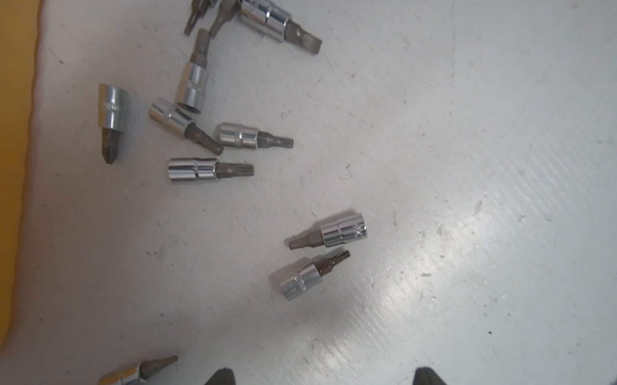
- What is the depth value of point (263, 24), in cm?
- 13.2 centimetres.
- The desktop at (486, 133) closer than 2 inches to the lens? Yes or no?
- No.
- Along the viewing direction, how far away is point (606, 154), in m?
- 0.138 metres.
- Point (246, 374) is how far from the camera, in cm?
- 12.9 centimetres.
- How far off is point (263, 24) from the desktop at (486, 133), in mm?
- 118 millimetres.
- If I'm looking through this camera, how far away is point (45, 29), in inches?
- 5.2 inches.
